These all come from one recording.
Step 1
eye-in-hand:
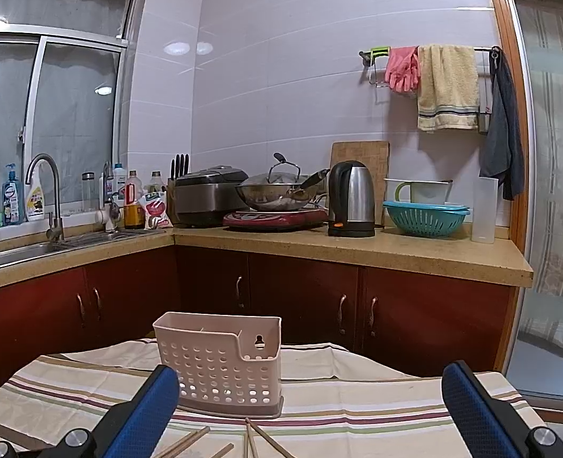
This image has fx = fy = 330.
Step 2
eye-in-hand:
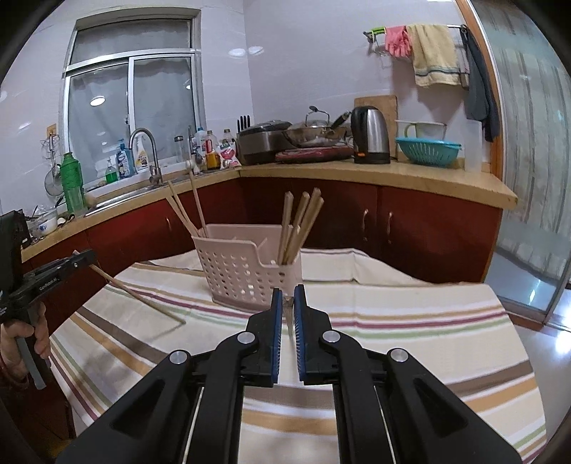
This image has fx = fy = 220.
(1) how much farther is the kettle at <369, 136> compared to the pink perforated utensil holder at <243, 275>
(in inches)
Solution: 13.2
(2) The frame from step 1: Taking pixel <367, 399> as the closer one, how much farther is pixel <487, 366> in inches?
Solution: 5.7
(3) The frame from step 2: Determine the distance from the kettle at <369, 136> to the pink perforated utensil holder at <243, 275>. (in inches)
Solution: 25.8
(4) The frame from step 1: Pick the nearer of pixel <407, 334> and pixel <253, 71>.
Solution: pixel <407, 334>
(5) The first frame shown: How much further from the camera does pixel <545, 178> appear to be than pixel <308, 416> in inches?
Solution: 25.3
